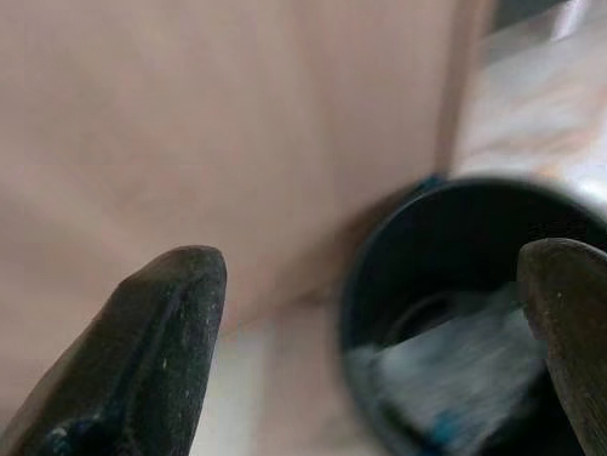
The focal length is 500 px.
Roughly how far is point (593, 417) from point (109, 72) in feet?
0.662

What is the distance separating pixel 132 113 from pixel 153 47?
3.7 cm

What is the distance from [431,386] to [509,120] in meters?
0.440

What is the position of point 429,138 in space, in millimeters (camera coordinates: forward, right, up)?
(375, 97, 69)

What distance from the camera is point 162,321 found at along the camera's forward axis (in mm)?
70

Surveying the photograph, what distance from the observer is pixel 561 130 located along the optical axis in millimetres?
754

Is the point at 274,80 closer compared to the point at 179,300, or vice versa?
the point at 179,300

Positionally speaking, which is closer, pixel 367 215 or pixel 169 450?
pixel 169 450

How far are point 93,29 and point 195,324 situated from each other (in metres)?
0.147

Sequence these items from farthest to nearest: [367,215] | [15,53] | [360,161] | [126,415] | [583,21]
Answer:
[583,21] → [367,215] → [360,161] → [15,53] → [126,415]

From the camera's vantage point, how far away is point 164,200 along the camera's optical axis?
296 mm

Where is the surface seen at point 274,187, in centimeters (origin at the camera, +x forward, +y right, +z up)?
(33.5, -1.9, 2.7)

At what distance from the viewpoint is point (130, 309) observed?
0.072 m

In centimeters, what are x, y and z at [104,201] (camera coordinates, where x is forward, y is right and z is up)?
(27.3, -10.7, 1.4)

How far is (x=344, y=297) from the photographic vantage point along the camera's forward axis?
43.7 cm

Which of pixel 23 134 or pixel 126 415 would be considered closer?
pixel 126 415

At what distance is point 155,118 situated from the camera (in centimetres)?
23.7

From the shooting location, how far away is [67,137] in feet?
0.737

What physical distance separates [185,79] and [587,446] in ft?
0.671

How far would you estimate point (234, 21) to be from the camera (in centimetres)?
20.7

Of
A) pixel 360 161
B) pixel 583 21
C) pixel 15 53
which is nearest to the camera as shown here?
pixel 15 53

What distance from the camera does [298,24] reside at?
0.733ft

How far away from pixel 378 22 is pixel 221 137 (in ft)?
0.332
